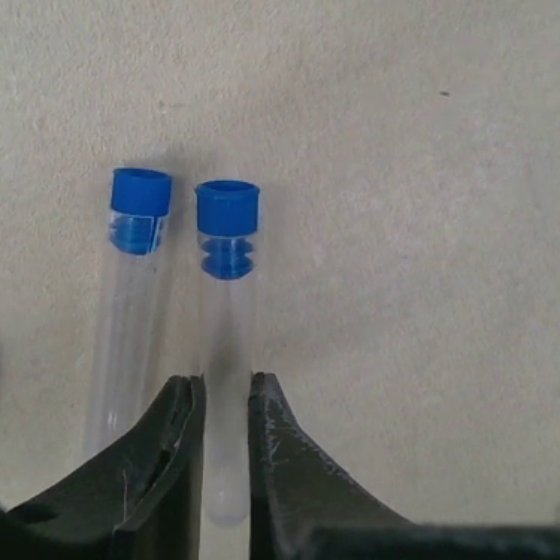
Question: I need the width of the blue-capped test tube seen at (227, 199). Report lengths in mm.
Answer: I'd put it at 12 millimeters.

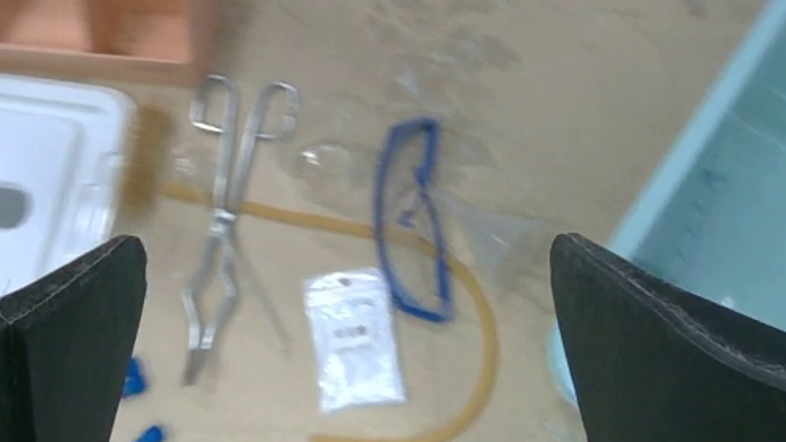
Question: I need the width of the small packet seen at (347, 303). Report lengths in mm.
Answer: I'd put it at 57 millimeters.

